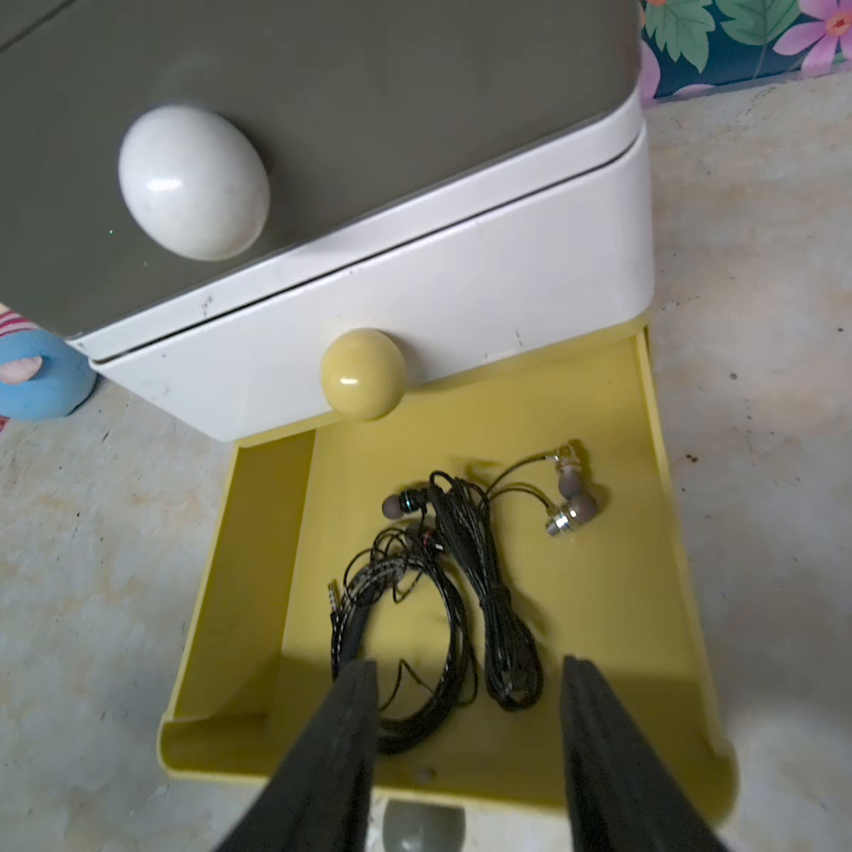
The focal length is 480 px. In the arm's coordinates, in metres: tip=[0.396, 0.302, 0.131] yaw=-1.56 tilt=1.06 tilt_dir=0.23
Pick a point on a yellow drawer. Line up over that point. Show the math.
Yellow drawer: pixel (605, 605)
Spot straight below the gripper: (568, 710)
Error right in the picture ≈ 0.020 m
Error up in the picture ≈ 0.036 m
Picture right, in the arm's axes = (cos(yaw), sin(yaw)) = (cos(-1.56), sin(-1.56)) = (0.011, -1.000)
Picture up, in the arm's axes = (-sin(yaw), cos(yaw)) = (1.000, 0.011)
Move = error right * picture right + error up * picture up = 0.020 * (0.011, -1.000) + 0.036 * (1.000, 0.011) = (0.036, -0.020) m
Goal = tip + move = (0.396, 0.302) + (0.036, -0.020) = (0.432, 0.282) m
Length of the move = sqrt(0.036^2 + (-0.020)^2) = 0.041 m
Lined up before the move (within 0.02 m)? 0.041 >= 0.02, so no
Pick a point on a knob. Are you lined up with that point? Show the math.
Knob: pixel (193, 175)
Spot straight below the gripper: (568, 710)
Error right in the picture ≈ -0.032 m
Error up in the picture ≈ 0.082 m
Picture right, in the arm's axes = (cos(yaw), sin(yaw)) = (cos(-1.56), sin(-1.56)) = (0.011, -1.000)
Picture up, in the arm's axes = (-sin(yaw), cos(yaw)) = (1.000, 0.011)
Move = error right * picture right + error up * picture up = -0.032 * (0.011, -1.000) + 0.082 * (1.000, 0.011) = (0.082, 0.033) m
Goal = tip + move = (0.396, 0.302) + (0.082, 0.033) = (0.478, 0.335) m
Length of the move = sqrt(0.082^2 + 0.033^2) = 0.088 m
Lined up (within 0.02 m)? 0.088 >= 0.02, so no
